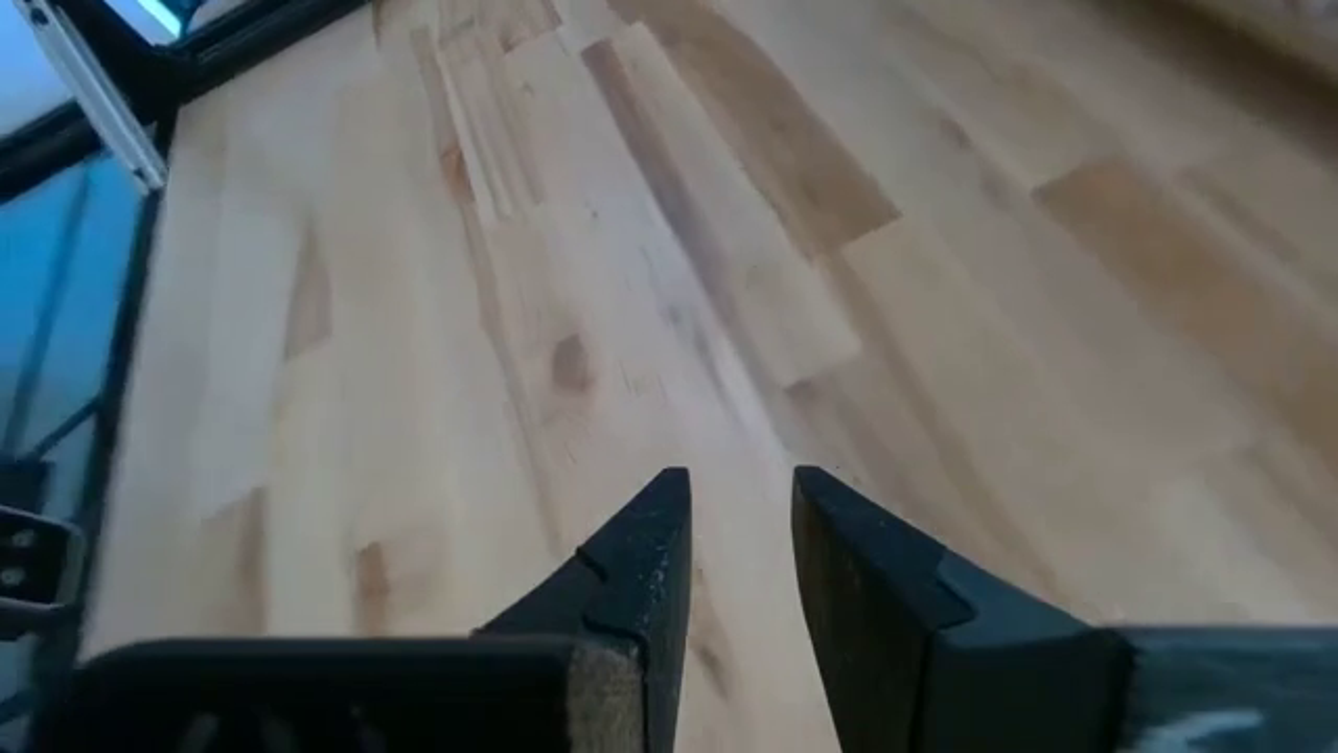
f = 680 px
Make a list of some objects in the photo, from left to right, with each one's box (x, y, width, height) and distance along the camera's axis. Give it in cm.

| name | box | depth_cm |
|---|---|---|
| black metal frame | [0, 0, 368, 724] | 54.1 |
| silver metal bar | [15, 0, 152, 192] | 49.2 |

